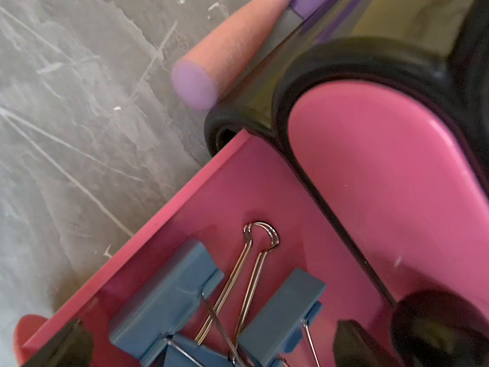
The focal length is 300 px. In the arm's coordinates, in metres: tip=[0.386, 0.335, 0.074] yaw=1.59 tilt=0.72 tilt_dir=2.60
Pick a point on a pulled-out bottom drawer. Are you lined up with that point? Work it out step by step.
Pulled-out bottom drawer: pixel (152, 229)
Going straight down, the gripper lands at: (170, 299)
Gap right in the image: about -0.013 m
Gap up in the image: about 0.030 m
Image right, in the arm's axes = (cos(yaw), sin(yaw)) = (cos(1.59), sin(1.59)) = (-0.019, 1.000)
Image up, in the arm's axes = (-sin(yaw), cos(yaw)) = (-1.000, -0.019)
Move = gap right * image right + gap up * image up = -0.013 * (-0.019, 1.000) + 0.030 * (-1.000, -0.019) = (-0.030, -0.014) m
Goal = tip + move = (0.386, 0.335) + (-0.030, -0.014) = (0.356, 0.321) m
Distance to move = sqrt((-0.030)^2 + (-0.014)^2) = 0.033 m
Lined up (within 0.02 m)? 0.033 >= 0.02, so no
